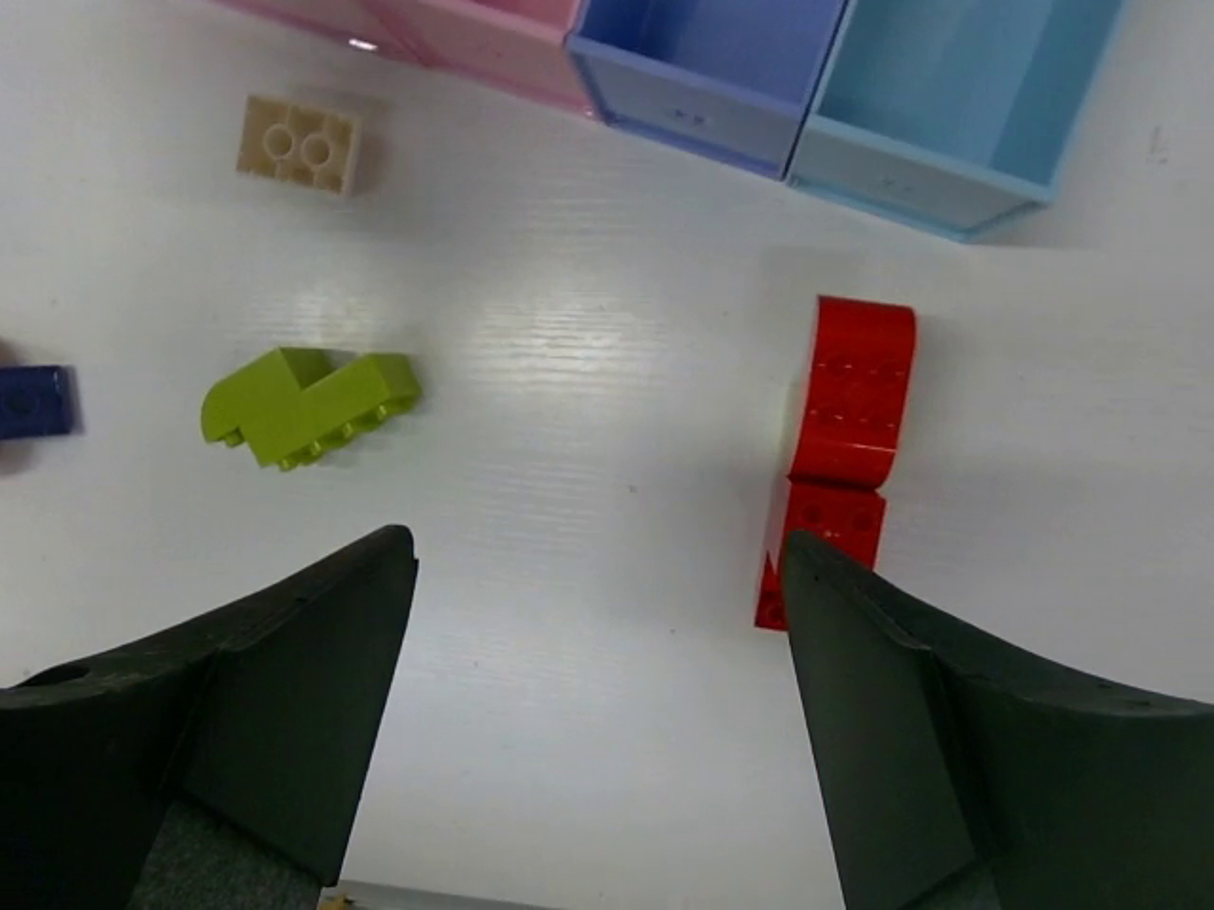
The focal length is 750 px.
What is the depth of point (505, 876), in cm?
33.7
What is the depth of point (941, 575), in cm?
29.7
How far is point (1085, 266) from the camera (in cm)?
27.7
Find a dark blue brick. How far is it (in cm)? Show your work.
Location: (35, 399)
Edges: (36, 366), (36, 436)
Apparent size = 436 - 366 = 70 px
Real size: about 3.1 cm
Depth = focal length * real size / apparent size = 750 * 3.1 / 70 = 33.2 cm
